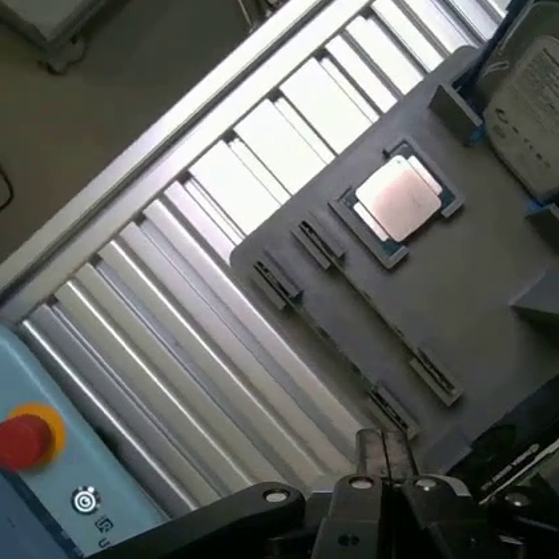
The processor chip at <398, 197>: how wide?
About 49 mm across.
